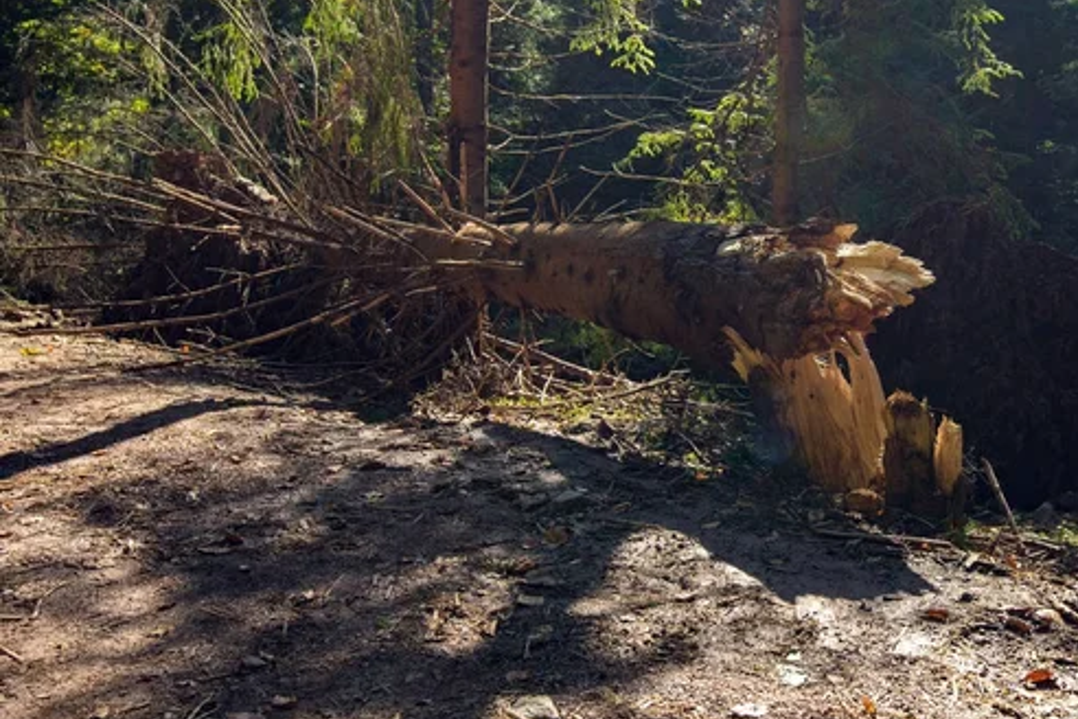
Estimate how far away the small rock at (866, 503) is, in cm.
515.2
